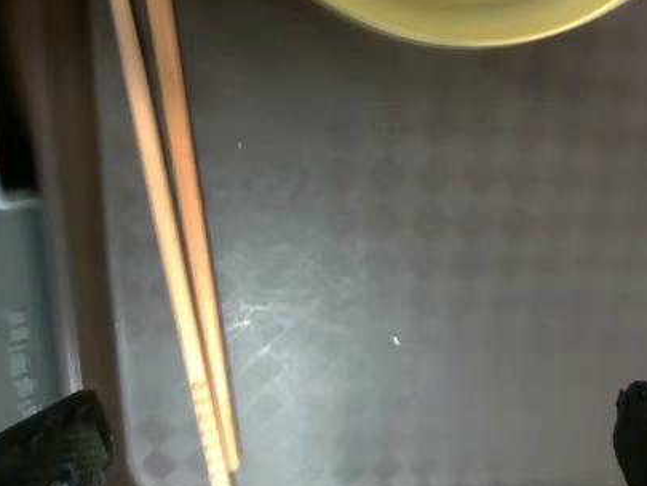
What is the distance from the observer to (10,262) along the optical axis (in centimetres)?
16.2

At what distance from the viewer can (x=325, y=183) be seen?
7.42 inches

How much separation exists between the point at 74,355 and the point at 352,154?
12.1 centimetres

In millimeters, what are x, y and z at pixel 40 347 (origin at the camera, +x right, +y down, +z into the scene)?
(-95, 35, 181)

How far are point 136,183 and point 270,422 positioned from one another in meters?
0.11

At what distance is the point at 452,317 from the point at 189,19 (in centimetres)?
14.6

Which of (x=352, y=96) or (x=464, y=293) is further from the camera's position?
(x=464, y=293)

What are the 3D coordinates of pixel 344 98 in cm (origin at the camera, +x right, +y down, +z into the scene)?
(0.7, -5.0, 17.9)

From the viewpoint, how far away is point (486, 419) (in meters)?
0.23

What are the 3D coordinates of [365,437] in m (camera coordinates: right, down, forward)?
(0.018, 0.084, 0.225)

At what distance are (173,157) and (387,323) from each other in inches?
4.04

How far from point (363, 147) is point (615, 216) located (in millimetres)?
107

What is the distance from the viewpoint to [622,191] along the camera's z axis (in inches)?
7.82

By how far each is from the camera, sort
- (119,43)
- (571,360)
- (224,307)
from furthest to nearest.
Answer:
(571,360) → (224,307) → (119,43)

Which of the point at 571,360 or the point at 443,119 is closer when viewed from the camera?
the point at 443,119

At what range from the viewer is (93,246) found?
18.3 centimetres

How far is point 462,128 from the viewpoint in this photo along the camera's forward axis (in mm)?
186

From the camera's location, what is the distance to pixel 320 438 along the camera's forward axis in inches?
8.79

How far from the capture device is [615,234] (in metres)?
0.20

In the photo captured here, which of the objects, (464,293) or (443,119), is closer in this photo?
(443,119)

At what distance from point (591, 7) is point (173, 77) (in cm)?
14.4

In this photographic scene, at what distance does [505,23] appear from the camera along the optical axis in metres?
0.17

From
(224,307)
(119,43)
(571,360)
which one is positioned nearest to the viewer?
(119,43)
